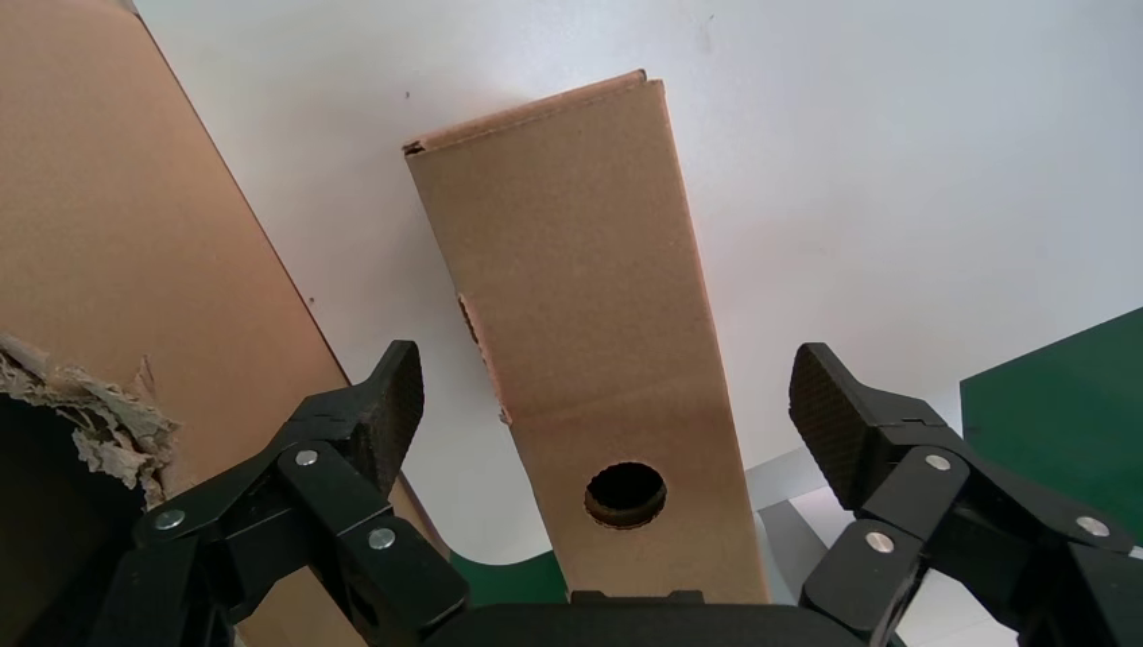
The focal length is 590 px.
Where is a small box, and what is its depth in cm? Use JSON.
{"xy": [580, 282], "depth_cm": 12.5}
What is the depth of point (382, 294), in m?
0.378
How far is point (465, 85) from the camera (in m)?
0.332
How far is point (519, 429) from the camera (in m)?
0.138
